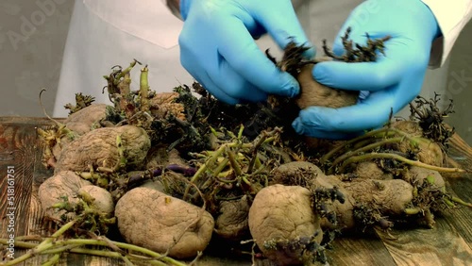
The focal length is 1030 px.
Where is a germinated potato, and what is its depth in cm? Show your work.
Location: (163, 223)
Edges: (116, 207), (210, 238)
Size in the image = √((210 - 116)² + (238 - 207)²) = 99 px
Physical size ≈ 8.0 cm
Distance from the camera = focal length × physical size / size in the image = 1030 × 8.0 / 99 = 83.2 cm
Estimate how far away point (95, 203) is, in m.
0.850
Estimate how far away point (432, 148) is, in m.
0.983
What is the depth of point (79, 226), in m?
0.838
